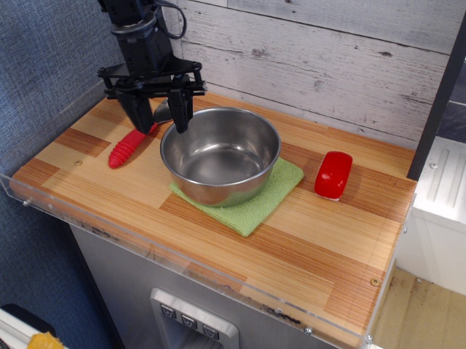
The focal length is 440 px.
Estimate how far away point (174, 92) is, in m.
0.40
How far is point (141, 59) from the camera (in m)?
0.39
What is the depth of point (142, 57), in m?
0.39
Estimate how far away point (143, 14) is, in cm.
36.4
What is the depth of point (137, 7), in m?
0.36
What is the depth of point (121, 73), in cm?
40.7
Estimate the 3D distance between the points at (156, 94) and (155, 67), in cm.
3.2
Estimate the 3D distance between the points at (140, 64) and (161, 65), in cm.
1.9
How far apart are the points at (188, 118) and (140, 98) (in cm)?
5.0
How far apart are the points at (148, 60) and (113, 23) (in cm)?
4.1
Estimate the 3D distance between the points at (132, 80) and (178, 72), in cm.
5.9
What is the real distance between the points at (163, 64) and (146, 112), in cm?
6.0
